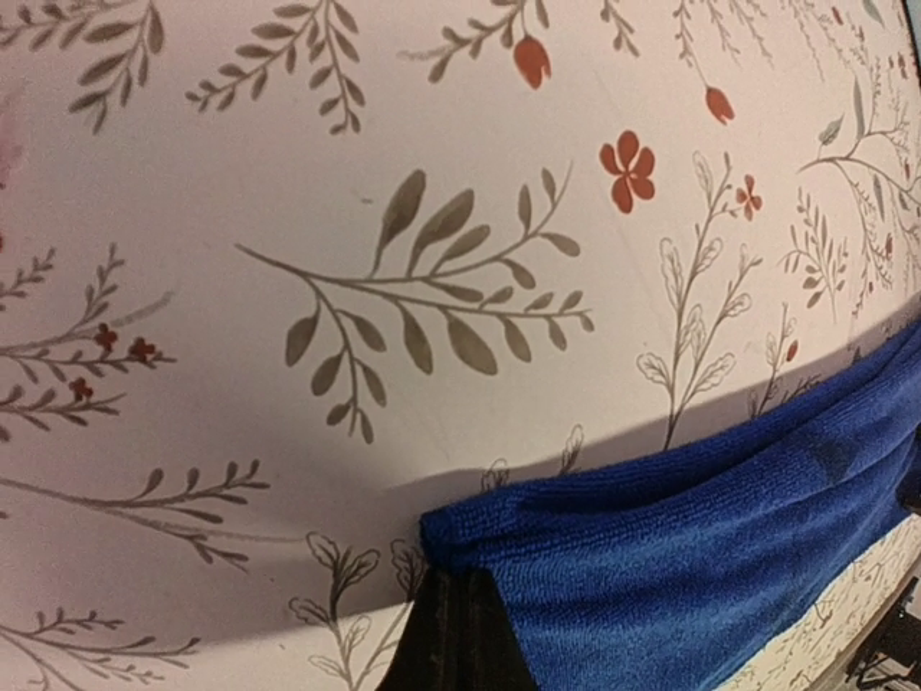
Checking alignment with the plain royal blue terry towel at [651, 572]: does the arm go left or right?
right
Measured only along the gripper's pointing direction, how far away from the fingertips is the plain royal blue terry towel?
1.5 centimetres
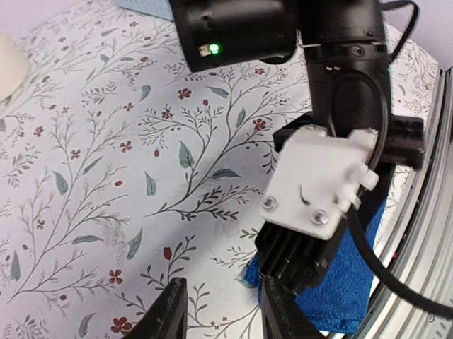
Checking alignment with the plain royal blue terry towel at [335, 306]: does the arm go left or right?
right
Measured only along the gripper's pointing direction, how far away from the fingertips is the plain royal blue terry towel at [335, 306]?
2.2 centimetres
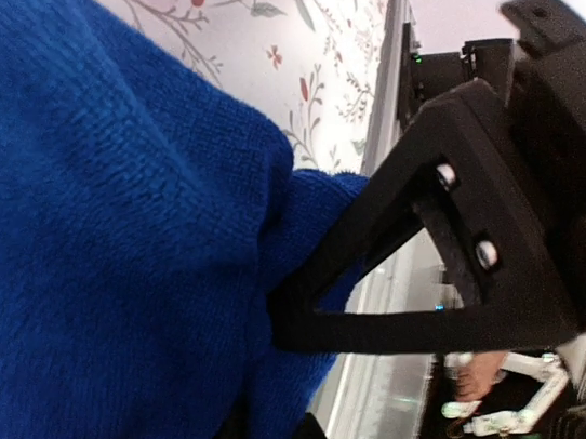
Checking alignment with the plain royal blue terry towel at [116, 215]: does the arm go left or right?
left
